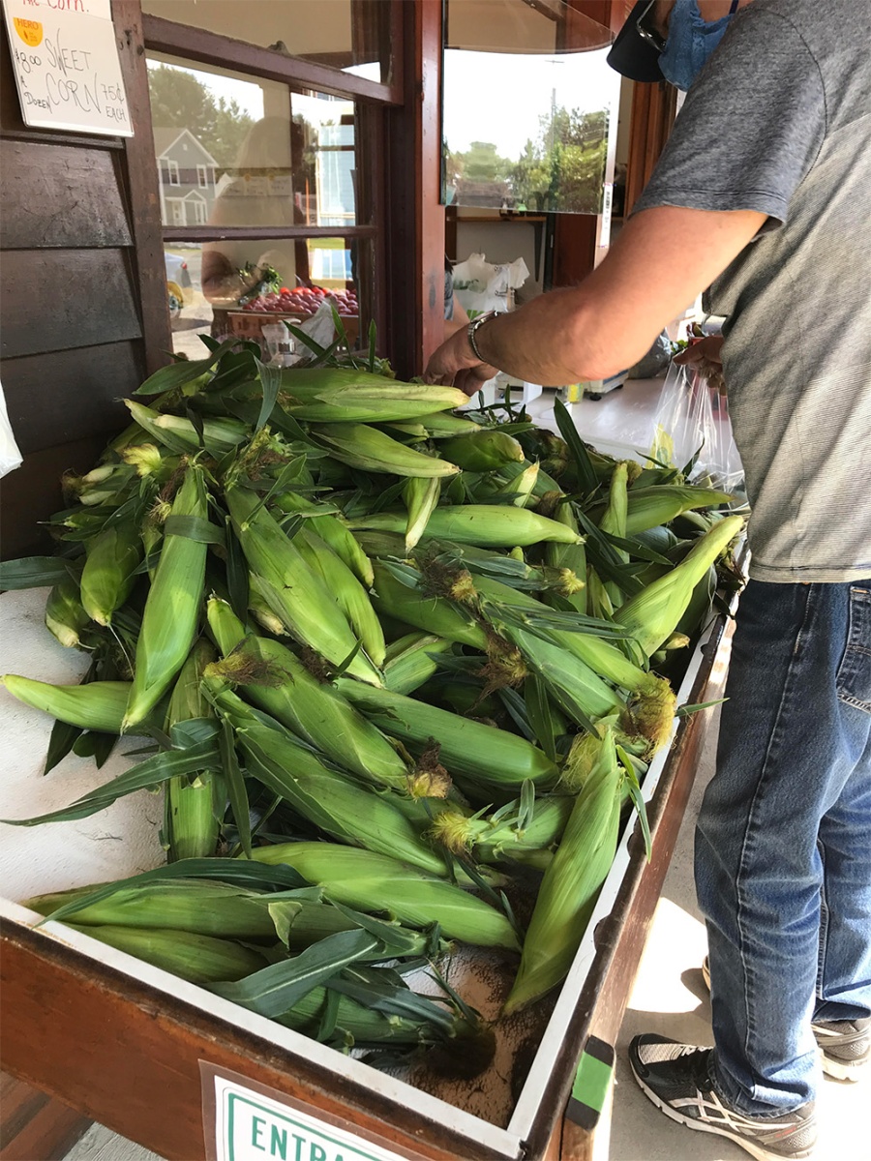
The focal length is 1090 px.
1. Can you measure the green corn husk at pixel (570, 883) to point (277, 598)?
35 centimeters
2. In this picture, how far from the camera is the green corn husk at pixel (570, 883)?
90 centimeters
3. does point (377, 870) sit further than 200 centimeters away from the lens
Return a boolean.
false
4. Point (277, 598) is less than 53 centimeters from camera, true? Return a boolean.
false
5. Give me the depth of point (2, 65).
119 centimeters
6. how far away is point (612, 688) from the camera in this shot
101 centimeters
